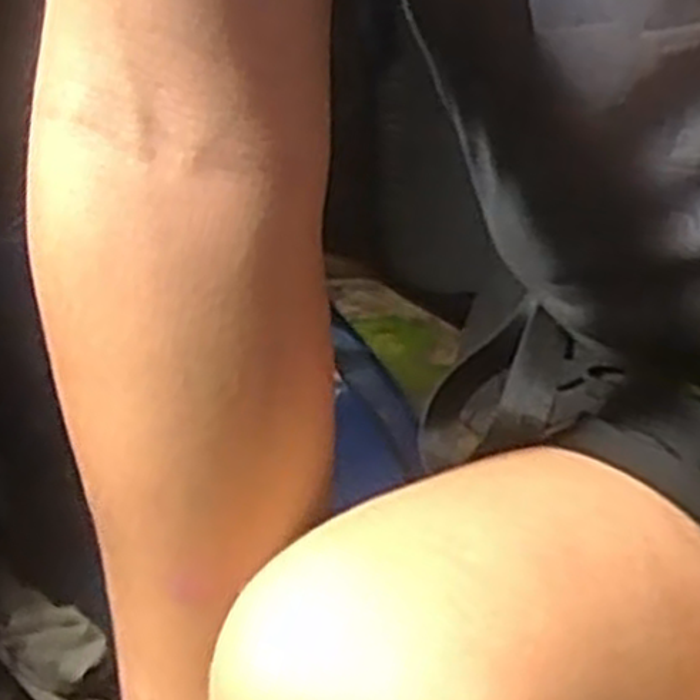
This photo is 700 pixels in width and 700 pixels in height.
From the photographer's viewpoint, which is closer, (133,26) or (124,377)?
(133,26)

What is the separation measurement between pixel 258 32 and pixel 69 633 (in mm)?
501

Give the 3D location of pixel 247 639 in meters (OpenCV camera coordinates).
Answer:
(-0.028, 0.074, 0.282)

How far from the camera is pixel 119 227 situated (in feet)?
0.90

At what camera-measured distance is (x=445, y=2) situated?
312 millimetres

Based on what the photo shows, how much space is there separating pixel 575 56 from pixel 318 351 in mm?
106

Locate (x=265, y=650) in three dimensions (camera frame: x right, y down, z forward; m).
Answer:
(-0.022, 0.074, 0.275)

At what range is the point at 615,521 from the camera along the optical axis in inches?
11.43

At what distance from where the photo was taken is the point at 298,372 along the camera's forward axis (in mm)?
298

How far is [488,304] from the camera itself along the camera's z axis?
69.9 centimetres

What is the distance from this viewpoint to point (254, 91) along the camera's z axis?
261mm

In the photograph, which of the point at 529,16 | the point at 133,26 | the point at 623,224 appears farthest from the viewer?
the point at 623,224

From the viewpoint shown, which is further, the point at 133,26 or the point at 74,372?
the point at 74,372

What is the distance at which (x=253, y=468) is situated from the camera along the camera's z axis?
0.29 meters

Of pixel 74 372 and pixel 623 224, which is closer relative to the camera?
pixel 74 372

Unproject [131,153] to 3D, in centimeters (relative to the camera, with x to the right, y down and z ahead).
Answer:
(-5.7, -5.2, 26.9)

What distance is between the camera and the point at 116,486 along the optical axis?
29.6 cm

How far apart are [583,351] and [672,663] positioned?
11.57 inches

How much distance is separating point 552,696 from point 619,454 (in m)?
0.09

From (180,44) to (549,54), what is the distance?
0.10 metres

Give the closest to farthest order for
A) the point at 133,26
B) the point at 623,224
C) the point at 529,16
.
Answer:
1. the point at 133,26
2. the point at 529,16
3. the point at 623,224

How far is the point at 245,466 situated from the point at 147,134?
0.10 m

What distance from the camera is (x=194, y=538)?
0.968ft
